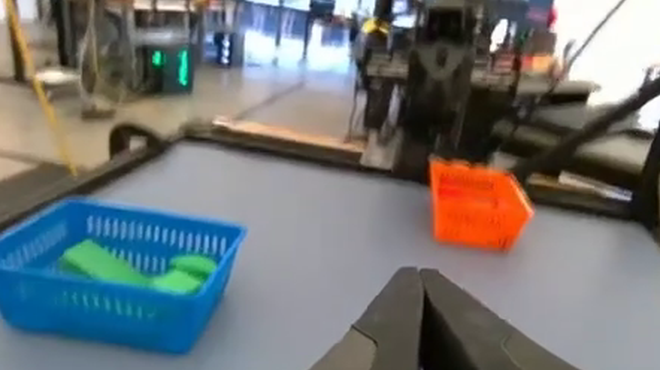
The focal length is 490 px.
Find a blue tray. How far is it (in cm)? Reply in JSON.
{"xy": [50, 302], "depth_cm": 31.1}
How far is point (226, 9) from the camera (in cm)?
510.8
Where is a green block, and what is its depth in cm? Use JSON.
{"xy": [87, 260], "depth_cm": 37.1}
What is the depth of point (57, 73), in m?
4.238
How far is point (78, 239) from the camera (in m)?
0.400
